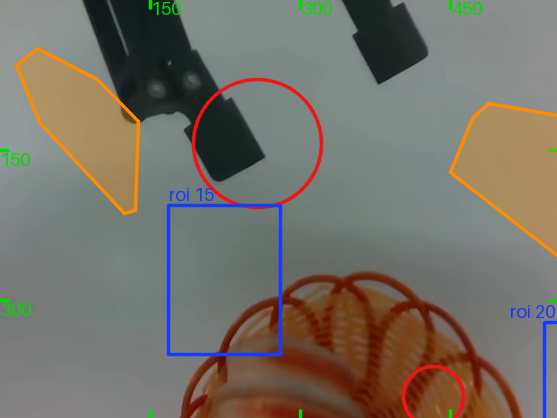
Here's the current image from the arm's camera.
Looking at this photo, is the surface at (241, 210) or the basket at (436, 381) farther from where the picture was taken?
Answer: The surface at (241, 210)
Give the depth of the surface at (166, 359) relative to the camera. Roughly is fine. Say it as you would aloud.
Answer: Thirty-one centimetres
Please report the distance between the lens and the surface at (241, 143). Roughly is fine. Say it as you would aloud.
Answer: Seventeen centimetres
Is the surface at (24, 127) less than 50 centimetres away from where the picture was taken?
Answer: Yes
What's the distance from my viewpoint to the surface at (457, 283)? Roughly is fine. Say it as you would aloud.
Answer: Thirty-four centimetres
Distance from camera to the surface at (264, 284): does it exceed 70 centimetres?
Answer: No
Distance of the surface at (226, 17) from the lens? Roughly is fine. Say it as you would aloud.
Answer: Forty centimetres
